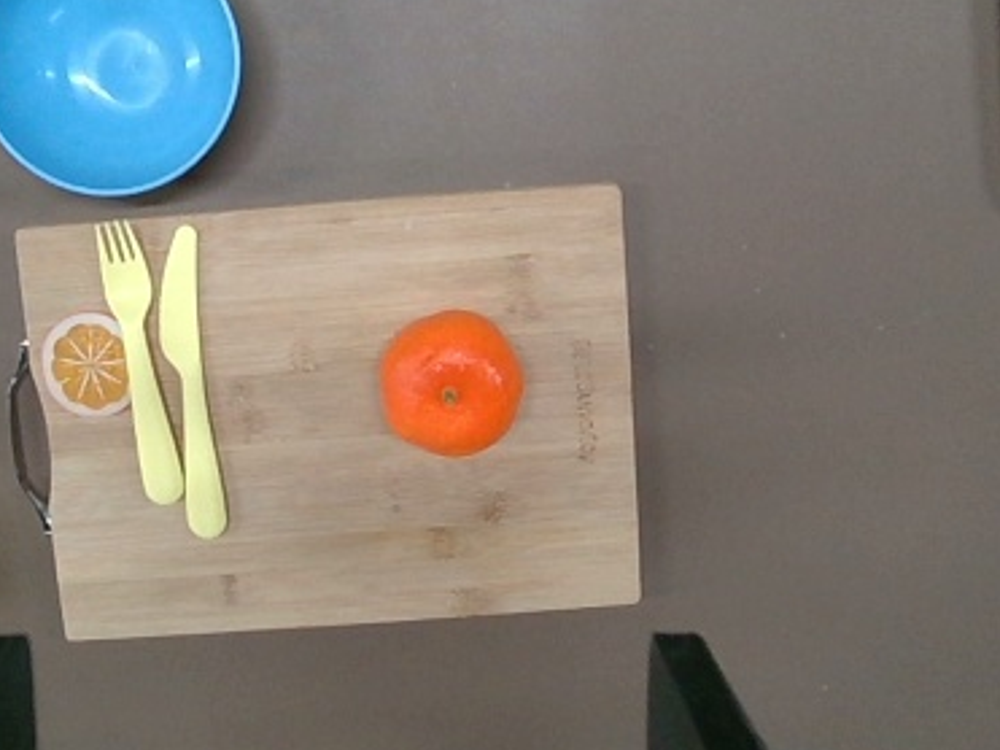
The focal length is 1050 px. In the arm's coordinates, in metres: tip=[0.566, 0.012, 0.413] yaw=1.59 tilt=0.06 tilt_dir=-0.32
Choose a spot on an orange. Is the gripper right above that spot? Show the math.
Orange: pixel (451, 370)
Going straight down, the gripper lands at: (407, 266)
Error right in the picture ≈ 0.022 m
Error up in the picture ≈ -0.043 m
Picture right, in the arm's axes = (cos(yaw), sin(yaw)) = (cos(1.59), sin(1.59)) = (-0.019, 1.000)
Picture up, in the arm's axes = (-sin(yaw), cos(yaw)) = (-1.000, -0.019)
Move = error right × picture right + error up × picture up = 0.022 × (-0.019, 1.000) + (-0.043) × (-1.000, -0.019) = (0.043, 0.023) m
New position = tip + move = (0.566, 0.012) + (0.043, 0.023) = (0.609, 0.035) m
Length of the move = √(0.043² + 0.023²) = 0.049 m
Lined up (within 0.02 m)? 0.049 ≥ 0.02, so no
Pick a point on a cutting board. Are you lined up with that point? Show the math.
Cutting board: pixel (357, 527)
Going straight down, the gripper lands at: (407, 266)
Error right in the picture ≈ -0.032 m
Error up in the picture ≈ -0.145 m
Picture right, in the arm's axes = (cos(yaw), sin(yaw)) = (cos(1.59), sin(1.59)) = (-0.019, 1.000)
Picture up, in the arm's axes = (-sin(yaw), cos(yaw)) = (-1.000, -0.019)
Move = error right × picture right + error up × picture up = -0.032 × (-0.019, 1.000) + (-0.145) × (-1.000, -0.019) = (0.146, -0.029) m
New position = tip + move = (0.566, 0.012) + (0.146, -0.029) = (0.712, -0.017) m
Length of the move = √(0.146² + (-0.029)²) = 0.149 m
Lined up (within 0.02 m)? 0.149 ≥ 0.02, so no
